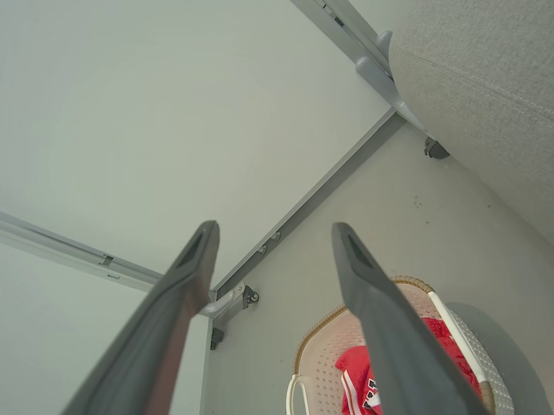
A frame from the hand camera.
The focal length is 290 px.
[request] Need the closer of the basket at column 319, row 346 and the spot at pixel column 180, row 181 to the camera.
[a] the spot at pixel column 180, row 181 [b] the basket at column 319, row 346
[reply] [b]
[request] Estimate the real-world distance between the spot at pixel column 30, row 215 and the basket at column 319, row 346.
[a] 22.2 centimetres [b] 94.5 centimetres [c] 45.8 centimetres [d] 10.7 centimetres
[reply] [b]
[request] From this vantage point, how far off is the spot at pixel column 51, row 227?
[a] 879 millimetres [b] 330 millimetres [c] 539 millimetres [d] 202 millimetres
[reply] [a]
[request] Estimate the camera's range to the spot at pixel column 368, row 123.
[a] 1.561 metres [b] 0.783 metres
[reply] [b]
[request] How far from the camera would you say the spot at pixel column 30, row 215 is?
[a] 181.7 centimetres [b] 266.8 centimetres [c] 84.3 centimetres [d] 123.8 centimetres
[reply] [c]
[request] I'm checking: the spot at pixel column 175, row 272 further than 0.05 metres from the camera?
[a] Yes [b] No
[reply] [a]
